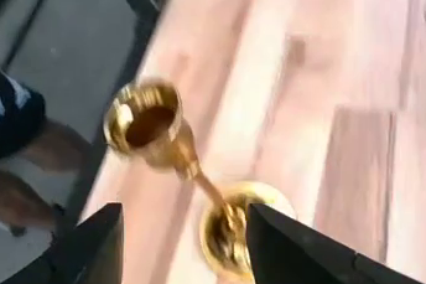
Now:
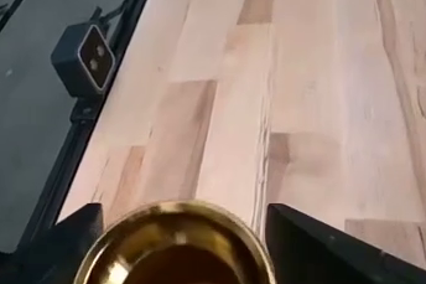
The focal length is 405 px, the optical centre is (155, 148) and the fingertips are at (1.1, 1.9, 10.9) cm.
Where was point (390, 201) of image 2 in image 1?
[374, 91]
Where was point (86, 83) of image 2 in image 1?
[145, 1]
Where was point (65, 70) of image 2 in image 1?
out of view
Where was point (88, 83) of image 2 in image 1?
[147, 1]
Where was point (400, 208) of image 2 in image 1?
[381, 97]
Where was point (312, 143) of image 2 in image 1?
[323, 45]
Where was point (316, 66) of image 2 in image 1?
out of view
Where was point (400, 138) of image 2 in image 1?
[399, 39]
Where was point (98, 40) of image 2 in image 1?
out of view
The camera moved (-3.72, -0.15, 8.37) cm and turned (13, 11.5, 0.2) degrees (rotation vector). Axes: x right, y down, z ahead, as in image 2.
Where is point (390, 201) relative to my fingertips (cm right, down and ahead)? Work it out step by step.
Same point in image 1: (374, 91)
Lens distortion: small
Corrected for the turn = (374, 91) rotated by (-13, -11.5, -0.2) degrees = (277, 184)
Parallax in x = 277 - 390 = -113 px
Pixels from centre = 277 - 155 = 122 px
Depth = (focal length * move right - pixels from centre * move ahead) / parallax = (405 * (-3.72) - 122 * 8.37) / (-113) = (-1506.6 - 1021.14) / (-113) = -2527.74 / (-113) = 22.4 cm
Right of the camera = (x - centre x) * depth / focal length = (390 - 155) * 22.4 / 405 = 13.0 cm
Down from the camera = (y - centre y) * depth / focal length = (201 - 148) * 22.4 / 405 = 2.9 cm
From the fingertips = (right, down, depth) - fingertips = (13.0, 2.9, 22.4) - (1.1, 1.9, 10.9) = (11.9, 1.0, 11.5) cm
Between the fingers? no
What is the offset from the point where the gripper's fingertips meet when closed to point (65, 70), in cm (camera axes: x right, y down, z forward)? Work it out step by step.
Same point in image 1: out of view, so can't triangulate
Depth by eye ≈ 32.2 cm
Right of the camera ≈ -7.3 cm
Down from the camera ≈ -6.3 cm
From the fingertips = (right, down, depth) - fingertips = (-7.3, -6.3, 32.2) - (1.1, 1.9, 10.9) = (-8.4, -8.2, 21.3) cm
Between the fingers? no
